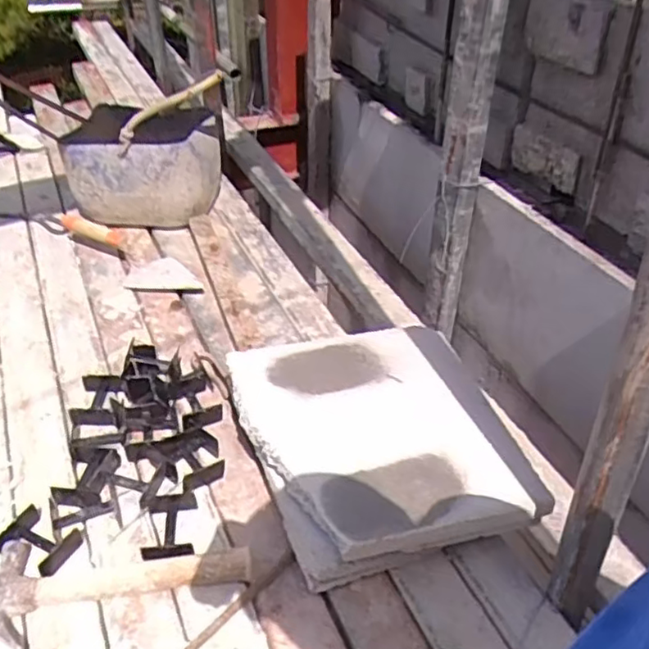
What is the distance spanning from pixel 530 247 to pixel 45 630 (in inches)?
39.20

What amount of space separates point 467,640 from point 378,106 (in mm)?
1430

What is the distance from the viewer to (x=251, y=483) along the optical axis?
0.891m

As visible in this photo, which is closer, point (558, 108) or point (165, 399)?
point (165, 399)

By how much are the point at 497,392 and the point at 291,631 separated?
0.788m

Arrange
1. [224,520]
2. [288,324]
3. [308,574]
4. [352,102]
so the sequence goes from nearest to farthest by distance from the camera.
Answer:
1. [308,574]
2. [224,520]
3. [288,324]
4. [352,102]

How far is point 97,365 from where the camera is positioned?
1.086 metres

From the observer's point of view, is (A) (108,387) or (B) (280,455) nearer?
(B) (280,455)

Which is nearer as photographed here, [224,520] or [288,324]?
[224,520]

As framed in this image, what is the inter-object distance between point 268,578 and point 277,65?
1892mm

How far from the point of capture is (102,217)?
4.854 ft

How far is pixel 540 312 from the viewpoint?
125.9cm

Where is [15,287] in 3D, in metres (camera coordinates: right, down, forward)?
(-0.615, -0.074, 1.275)

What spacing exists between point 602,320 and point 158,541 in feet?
2.568

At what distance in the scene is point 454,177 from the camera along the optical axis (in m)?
1.357

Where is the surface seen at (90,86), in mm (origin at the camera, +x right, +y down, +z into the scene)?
(-908, -924, 2485)

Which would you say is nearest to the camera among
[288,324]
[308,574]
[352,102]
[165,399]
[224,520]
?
[308,574]

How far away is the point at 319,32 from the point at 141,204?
91.7 cm

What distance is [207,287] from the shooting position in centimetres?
126.7

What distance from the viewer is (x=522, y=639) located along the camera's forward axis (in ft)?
2.361

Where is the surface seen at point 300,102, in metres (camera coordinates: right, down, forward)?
(-0.086, -0.790, 2.281)

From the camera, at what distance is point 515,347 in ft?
4.488

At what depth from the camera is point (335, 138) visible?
2.119m
